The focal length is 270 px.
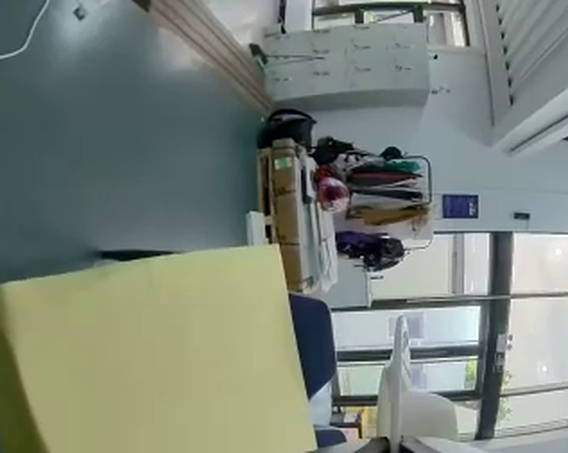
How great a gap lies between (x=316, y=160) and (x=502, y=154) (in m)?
2.239

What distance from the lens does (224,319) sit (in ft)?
1.574

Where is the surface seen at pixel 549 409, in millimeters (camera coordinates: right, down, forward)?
(4153, 2807, 2251)

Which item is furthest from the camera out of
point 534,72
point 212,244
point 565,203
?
point 565,203

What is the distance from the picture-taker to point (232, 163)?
2023mm

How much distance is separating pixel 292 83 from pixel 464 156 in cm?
213.3

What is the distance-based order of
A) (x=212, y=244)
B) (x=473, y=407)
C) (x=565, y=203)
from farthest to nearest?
(x=473, y=407)
(x=565, y=203)
(x=212, y=244)

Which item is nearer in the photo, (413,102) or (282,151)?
(282,151)

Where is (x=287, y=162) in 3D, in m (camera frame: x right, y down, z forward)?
(0.018, -0.508, 2.267)

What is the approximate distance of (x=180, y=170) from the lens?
59.94 inches

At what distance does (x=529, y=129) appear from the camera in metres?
2.014

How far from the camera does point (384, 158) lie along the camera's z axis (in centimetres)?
282.1

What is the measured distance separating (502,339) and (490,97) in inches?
130.24

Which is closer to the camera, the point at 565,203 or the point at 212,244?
the point at 212,244

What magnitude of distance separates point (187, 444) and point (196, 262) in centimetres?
26.6

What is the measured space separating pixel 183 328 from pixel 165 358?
5.4 cm

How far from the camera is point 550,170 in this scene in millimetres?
2424

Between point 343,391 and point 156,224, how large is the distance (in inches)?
141.13

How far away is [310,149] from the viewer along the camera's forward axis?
2.981 meters

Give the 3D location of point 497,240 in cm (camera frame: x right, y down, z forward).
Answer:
(268.1, 3.1, 280.8)

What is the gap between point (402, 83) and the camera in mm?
2732

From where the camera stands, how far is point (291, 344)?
2.379 feet
